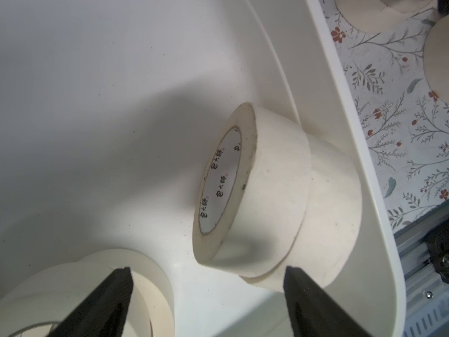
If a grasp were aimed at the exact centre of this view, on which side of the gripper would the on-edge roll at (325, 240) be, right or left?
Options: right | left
right
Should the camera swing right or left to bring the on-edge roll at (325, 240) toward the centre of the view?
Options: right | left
right
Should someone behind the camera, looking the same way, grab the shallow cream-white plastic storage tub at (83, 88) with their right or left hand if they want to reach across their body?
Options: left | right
right
